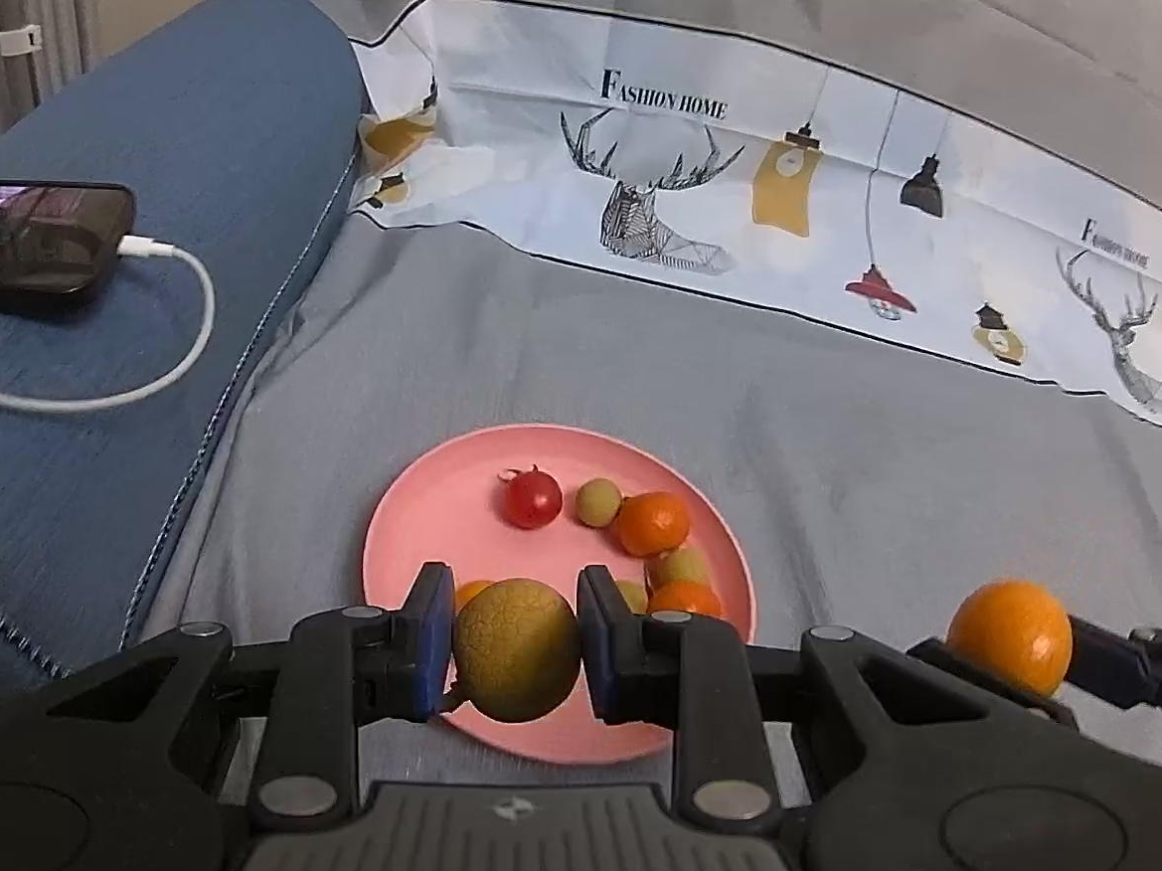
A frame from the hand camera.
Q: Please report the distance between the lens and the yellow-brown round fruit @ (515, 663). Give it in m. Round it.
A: 0.12
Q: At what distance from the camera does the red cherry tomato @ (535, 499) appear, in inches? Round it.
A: 15
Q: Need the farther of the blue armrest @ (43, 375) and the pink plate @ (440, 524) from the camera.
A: pink plate
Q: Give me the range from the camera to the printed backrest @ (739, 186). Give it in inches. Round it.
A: 26
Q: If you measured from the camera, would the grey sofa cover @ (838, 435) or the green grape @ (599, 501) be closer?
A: green grape
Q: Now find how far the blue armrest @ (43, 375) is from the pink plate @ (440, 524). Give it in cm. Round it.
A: 21
